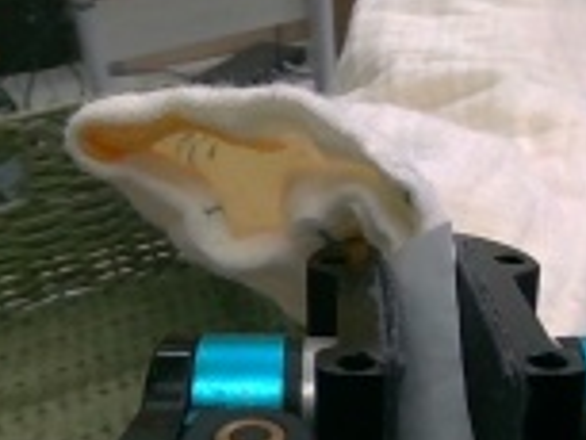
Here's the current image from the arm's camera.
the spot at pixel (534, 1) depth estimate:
0.26 m.
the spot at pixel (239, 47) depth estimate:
2.69 m.
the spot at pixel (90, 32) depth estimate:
1.90 m.
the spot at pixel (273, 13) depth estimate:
2.11 m.
